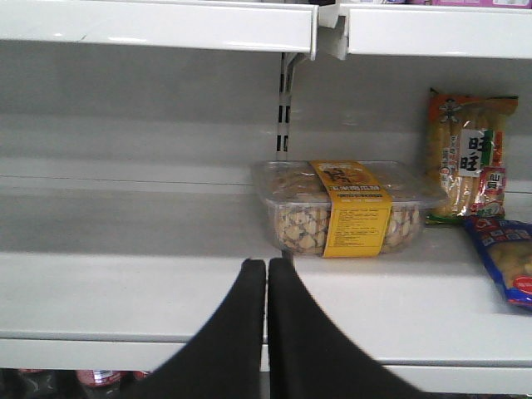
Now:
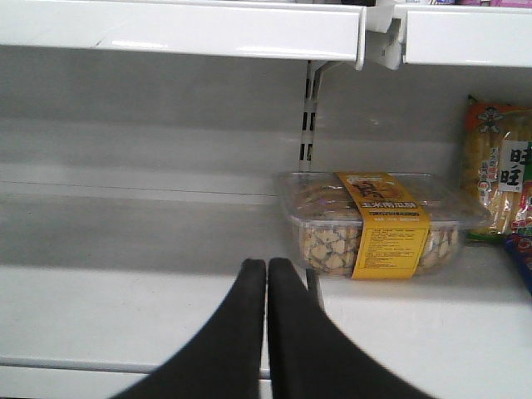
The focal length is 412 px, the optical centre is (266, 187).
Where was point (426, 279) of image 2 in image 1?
[391, 256]
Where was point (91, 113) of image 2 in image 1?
[76, 108]
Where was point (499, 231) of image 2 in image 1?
[460, 213]
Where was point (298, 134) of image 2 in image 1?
[275, 126]
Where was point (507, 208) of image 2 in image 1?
[467, 192]
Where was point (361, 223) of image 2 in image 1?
[329, 204]
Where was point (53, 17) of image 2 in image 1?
[44, 15]
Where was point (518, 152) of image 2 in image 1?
[475, 140]
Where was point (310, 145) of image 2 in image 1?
[286, 136]
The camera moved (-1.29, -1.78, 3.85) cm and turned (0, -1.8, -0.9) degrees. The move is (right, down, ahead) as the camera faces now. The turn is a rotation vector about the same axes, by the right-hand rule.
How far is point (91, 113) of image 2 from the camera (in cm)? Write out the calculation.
Same point in image 1: (76, 108)
Lens distortion: small
With the camera's turn undone = (76, 108) rotated by (0, 1.8, 0.9) degrees = (93, 106)
Disparity in y = 106 − 113 = -7 px, too small to triangulate
Depth by eye ≈ 63.5 cm
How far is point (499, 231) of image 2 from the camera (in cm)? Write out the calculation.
Same point in image 1: (460, 213)
Lens distortion: small
With the camera's turn undone = (460, 213) rotated by (0, 1.8, 0.9) degrees = (476, 217)
Disparity in x = 476 − 499 = -23 px
Pixels from centre = 476 − 266 = 210 px
Depth = (focal length × move right − pixels from centre × move ahead) / disparity = (412 × (-1.29) − 210 × 3.85) / (-23) = (-531.48 − 808.5) / (-23) = -1339.98 / (-23) = 58.3 cm
